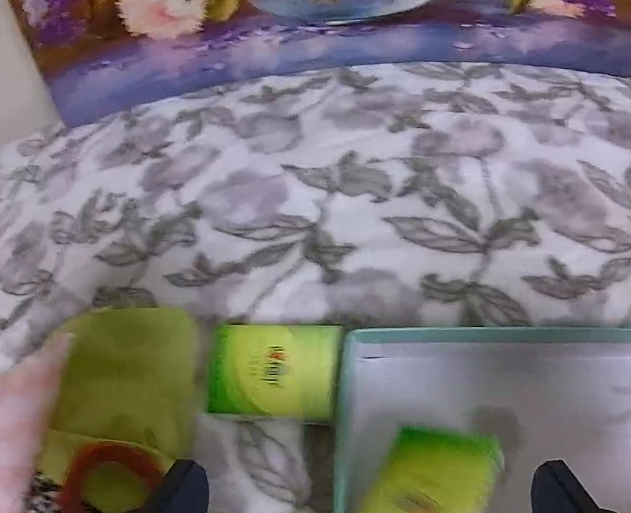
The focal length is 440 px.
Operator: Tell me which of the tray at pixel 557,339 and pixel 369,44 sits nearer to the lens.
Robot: tray at pixel 557,339
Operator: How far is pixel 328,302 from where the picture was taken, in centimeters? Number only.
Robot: 24.4
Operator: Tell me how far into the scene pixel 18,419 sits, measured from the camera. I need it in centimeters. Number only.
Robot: 15.3
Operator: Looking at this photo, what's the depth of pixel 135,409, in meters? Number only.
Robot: 0.199
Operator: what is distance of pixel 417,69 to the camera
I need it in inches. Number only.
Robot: 14.4
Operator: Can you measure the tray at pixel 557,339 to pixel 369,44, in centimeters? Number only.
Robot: 29.7
